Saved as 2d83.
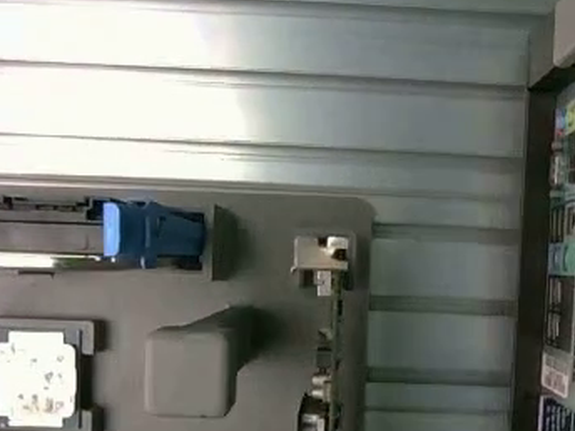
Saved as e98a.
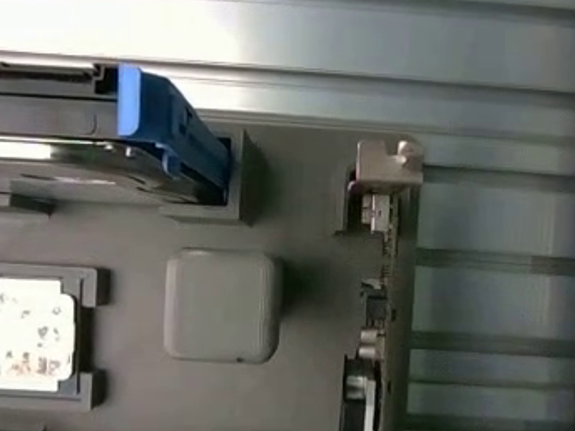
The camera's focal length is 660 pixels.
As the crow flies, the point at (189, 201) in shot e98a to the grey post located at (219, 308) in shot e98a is 11 cm.
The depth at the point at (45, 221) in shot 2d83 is 21 cm.
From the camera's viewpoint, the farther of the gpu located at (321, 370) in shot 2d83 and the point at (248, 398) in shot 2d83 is the point at (248, 398) in shot 2d83.
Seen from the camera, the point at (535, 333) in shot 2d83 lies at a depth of 33 cm.
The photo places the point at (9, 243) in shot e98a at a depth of 32 cm.
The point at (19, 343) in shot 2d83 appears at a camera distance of 35 cm.
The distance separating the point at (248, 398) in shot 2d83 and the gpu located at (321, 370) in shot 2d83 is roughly 8 cm.
